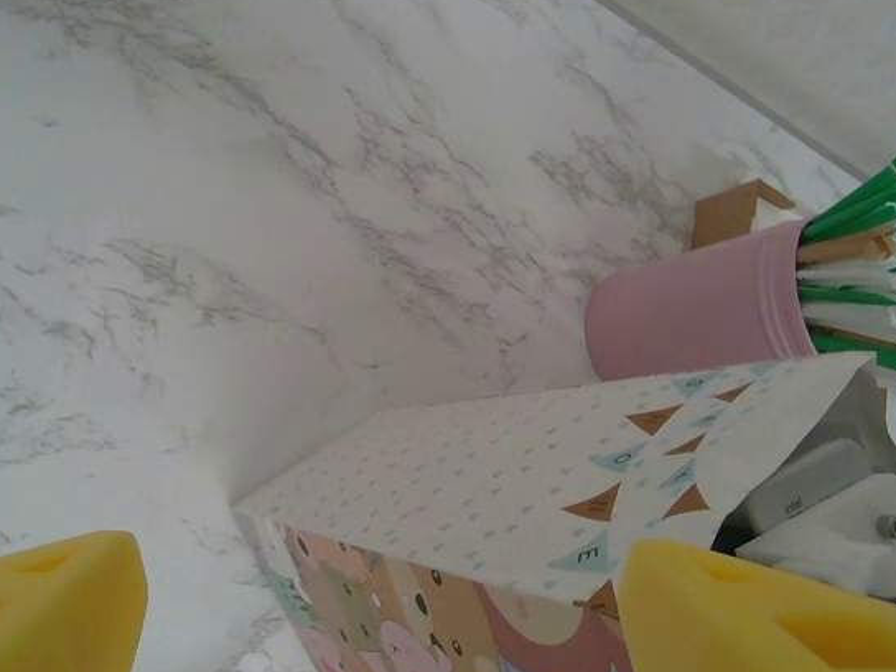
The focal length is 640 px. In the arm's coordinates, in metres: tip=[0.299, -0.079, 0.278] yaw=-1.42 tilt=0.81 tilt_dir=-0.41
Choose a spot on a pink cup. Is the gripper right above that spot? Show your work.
Pink cup: at (718, 305)
Going straight down, the gripper lands at: (129, 495)
Offset right in the picture ≈ 0.323 m
Offset up in the picture ≈ 0.118 m
Picture right, in the arm's axes = (cos(yaw), sin(yaw)) = (cos(-1.42), sin(-1.42)) = (0.150, -0.989)
Picture up, in the arm's axes = (-sin(yaw), cos(yaw)) = (0.989, 0.150)
Move = offset right × picture right + offset up × picture up = 0.323 × (0.150, -0.989) + 0.118 × (0.989, 0.150) = (0.165, -0.302) m
Target = tip + move = (0.299, -0.079) + (0.165, -0.302) = (0.464, -0.381) m
Distance to move = √(0.165² + (-0.302)²) = 0.344 m
Lined up (within 0.02 m)? 0.344 ≥ 0.02, so no
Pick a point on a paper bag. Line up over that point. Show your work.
Paper bag: at (499, 519)
Going straight down, the gripper lands at: (129, 495)
Offset right in the picture ≈ 0.074 m
Offset up in the picture ≈ 0.001 m
Picture right, in the arm's axes = (cos(yaw), sin(yaw)) = (cos(-1.42), sin(-1.42)) = (0.150, -0.989)
Picture up, in the arm's axes = (-sin(yaw), cos(yaw)) = (0.989, 0.150)
Move = offset right × picture right + offset up × picture up = 0.074 × (0.150, -0.989) + 0.001 × (0.989, 0.150) = (0.012, -0.073) m
Target = tip + move = (0.299, -0.079) + (0.012, -0.073) = (0.311, -0.152) m
Distance to move = √(0.012² + (-0.073)²) = 0.074 m
Already lined up (within 0.02 m)? 0.074 ≥ 0.02, so no
